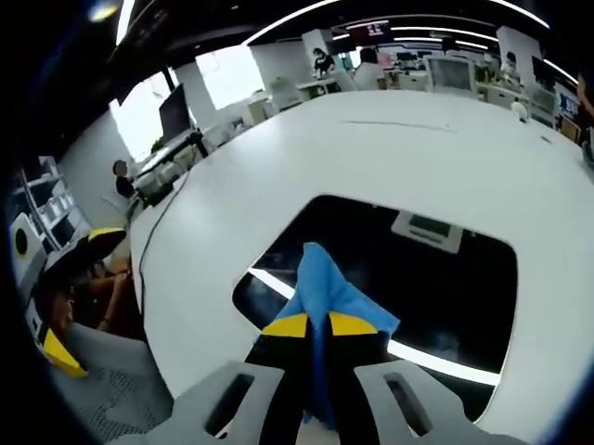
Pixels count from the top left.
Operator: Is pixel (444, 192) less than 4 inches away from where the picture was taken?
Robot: No
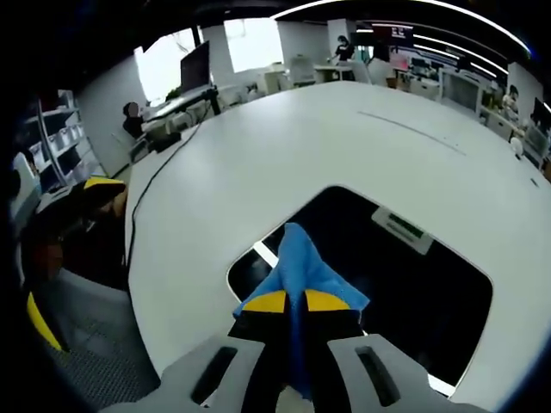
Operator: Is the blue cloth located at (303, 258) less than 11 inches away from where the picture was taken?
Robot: Yes
